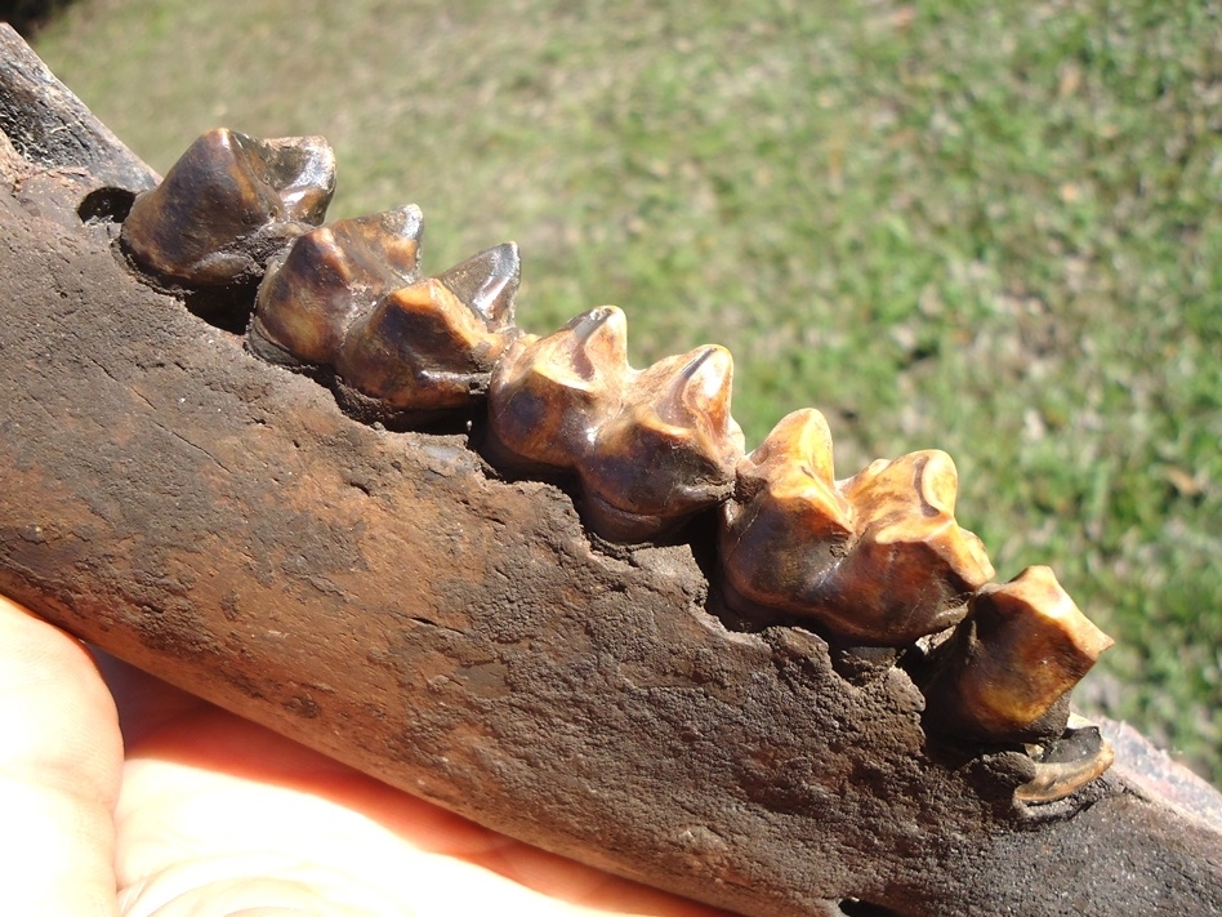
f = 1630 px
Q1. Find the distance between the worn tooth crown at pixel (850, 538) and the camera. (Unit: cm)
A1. 13.6 cm

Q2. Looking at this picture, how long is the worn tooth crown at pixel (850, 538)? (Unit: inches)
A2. 0.9 in

